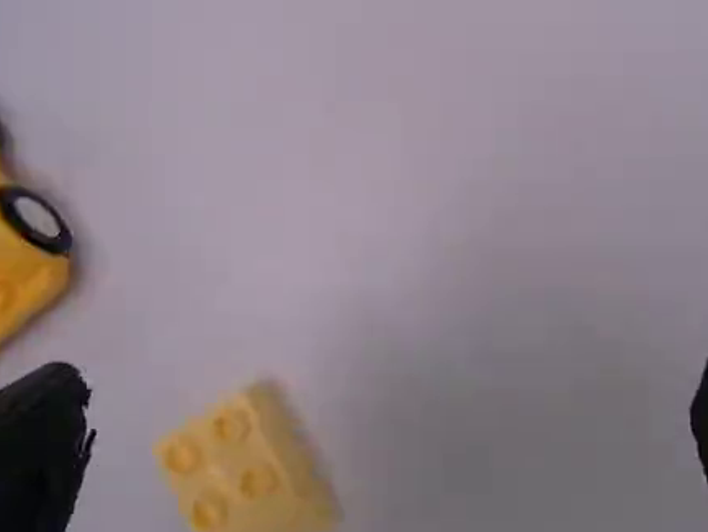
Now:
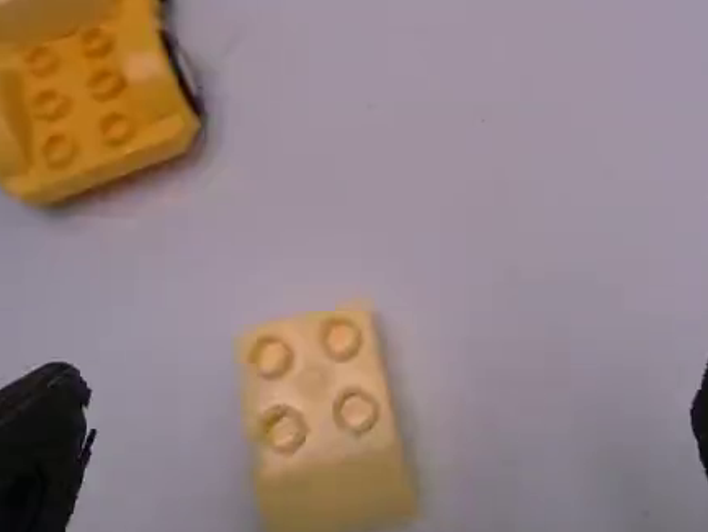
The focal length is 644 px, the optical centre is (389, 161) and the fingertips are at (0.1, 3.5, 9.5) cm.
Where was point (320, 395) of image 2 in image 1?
[229, 477]
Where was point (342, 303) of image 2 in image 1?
[229, 395]
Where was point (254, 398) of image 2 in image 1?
[182, 493]
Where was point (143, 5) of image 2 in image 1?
out of view
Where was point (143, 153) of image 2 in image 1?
[27, 308]
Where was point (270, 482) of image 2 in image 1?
out of view
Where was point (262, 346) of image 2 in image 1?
[175, 452]
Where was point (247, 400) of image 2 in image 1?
[177, 496]
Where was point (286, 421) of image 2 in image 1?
[210, 504]
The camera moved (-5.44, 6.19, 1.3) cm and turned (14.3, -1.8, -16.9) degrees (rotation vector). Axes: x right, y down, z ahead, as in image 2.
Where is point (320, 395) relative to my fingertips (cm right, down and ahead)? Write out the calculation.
Same point in image 1: (229, 477)
Lens distortion: small
Corrected for the turn = (229, 477) rotated by (-14.3, 1.8, 16.9) degrees = (102, 630)
Parallax in y = 630 - 395 = 235 px
Pixels from centre = 630 - 161 = 469 px
Depth = (focal length * move down - pixels from centre * move ahead) / parallax = (644 * 6.19 - 469 * 1.3) / 235 = (3986.36 - 609.7) / 235 = 3376.66 / 235 = 14.4 cm
Right of the camera = (x - centre x) * depth / focal length = (320 - 389) * 14.4 / 644 = -1.5 cm
Down from the camera = (y - centre y) * depth / focal length = (395 - 161) * 14.4 / 644 = 5.2 cm
Offset = (right, down, depth) - fingertips = (-1.5, 5.2, 14.4) - (0.1, 3.5, 9.5) = (-1.6, 1.7, 4.9) cm
Between the fingers? no
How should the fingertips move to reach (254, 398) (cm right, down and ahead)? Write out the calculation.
Same point in image 1: (182, 493)
Lens distortion: small
Corrected for the turn = (182, 493) rotated by (-14.3, 1.8, 16.9) degrees = (45, 632)
Parallax in y = 632 - 398 = 234 px
Pixels from centre = 632 - 161 = 471 px
Depth = (focal length * move down - pixels from centre * move ahead) / parallax = (644 * 6.19 - 471 * 1.3) / 234 = (3986.36 - 612.3) / 234 = 3374.06 / 234 = 14.4 cm
Right of the camera = (x - centre x) * depth / focal length = (254 - 389) * 14.4 / 644 = -3.0 cm
Down from the camera = (y - centre y) * depth / focal length = (398 - 161) * 14.4 / 644 = 5.3 cm
Offset = (right, down, depth) - fingertips = (-3.0, 5.3, 14.4) - (0.1, 3.5, 9.5) = (-3.1, 1.8, 4.9) cm
Between the fingers? no
